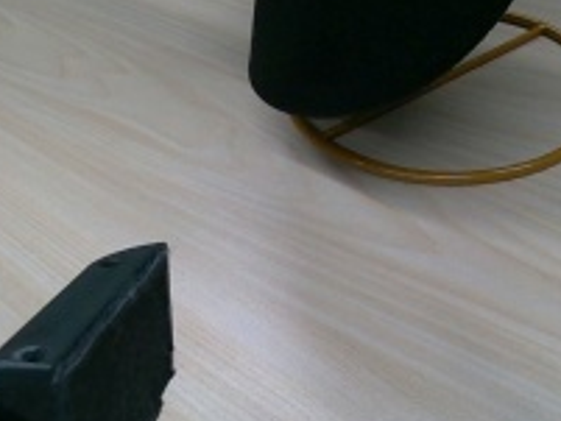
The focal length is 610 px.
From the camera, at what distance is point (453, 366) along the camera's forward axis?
0.188 m

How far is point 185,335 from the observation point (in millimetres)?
211

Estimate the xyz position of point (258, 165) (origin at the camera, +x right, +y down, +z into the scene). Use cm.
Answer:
(-0.9, -2.0, 27.5)

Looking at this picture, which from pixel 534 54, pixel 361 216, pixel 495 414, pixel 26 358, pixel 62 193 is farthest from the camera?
pixel 534 54

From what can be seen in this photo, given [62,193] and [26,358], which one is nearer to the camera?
[26,358]

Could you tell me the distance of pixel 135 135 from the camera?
11.99 inches

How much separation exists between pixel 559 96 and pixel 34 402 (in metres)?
0.284

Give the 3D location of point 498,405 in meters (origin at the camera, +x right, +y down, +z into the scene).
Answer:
(0.066, 0.059, 0.176)

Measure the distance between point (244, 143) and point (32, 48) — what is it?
0.179 metres

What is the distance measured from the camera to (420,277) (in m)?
0.216

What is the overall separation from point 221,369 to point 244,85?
175 mm

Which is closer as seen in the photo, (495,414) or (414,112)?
(495,414)

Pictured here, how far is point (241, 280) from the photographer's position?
0.227m

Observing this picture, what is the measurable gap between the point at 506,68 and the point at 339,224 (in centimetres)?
14.1

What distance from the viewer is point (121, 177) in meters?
0.281

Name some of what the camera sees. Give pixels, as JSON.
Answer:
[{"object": "gold wire stand", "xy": [489, 110]}]

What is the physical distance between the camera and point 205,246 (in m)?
0.241

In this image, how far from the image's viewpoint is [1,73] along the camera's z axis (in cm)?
36.7
